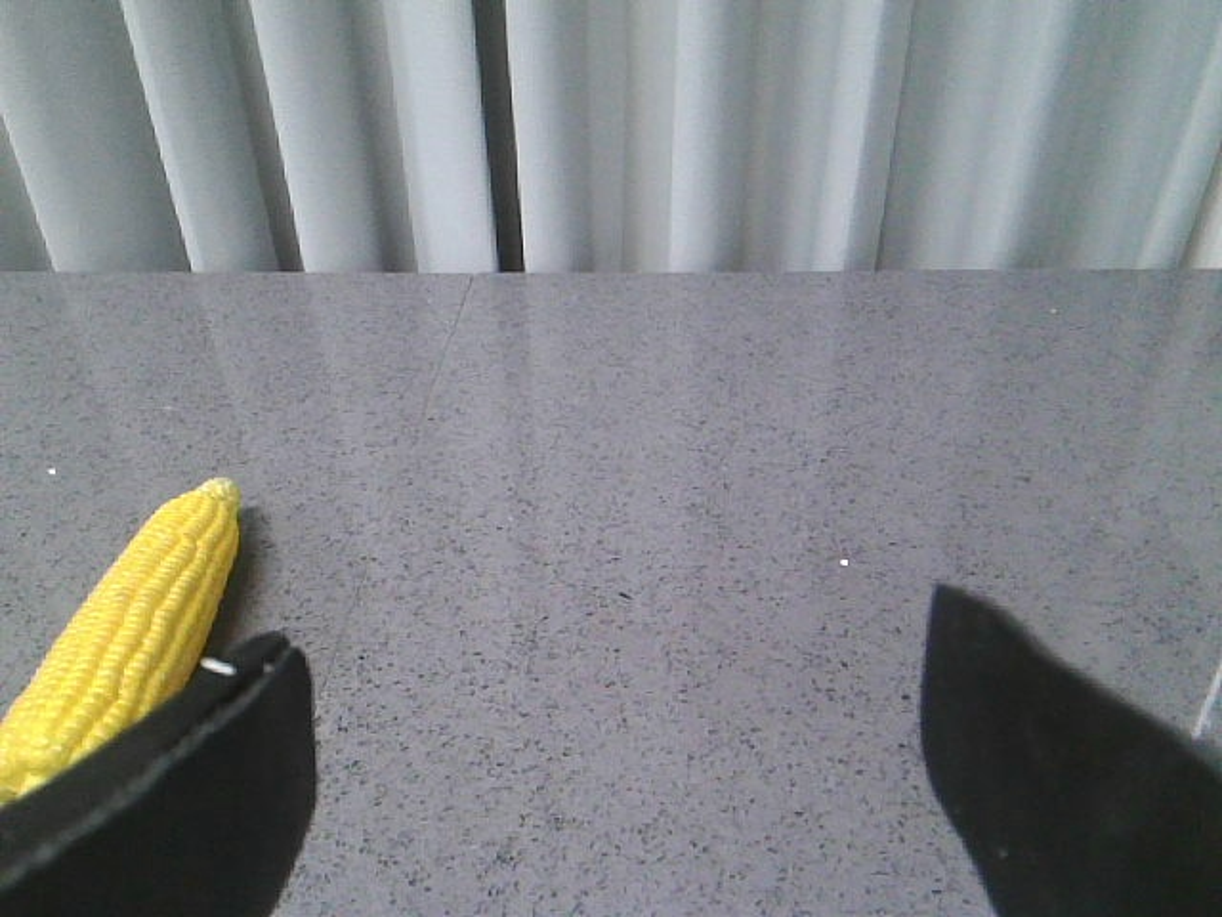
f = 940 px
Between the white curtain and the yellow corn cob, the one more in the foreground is the yellow corn cob.
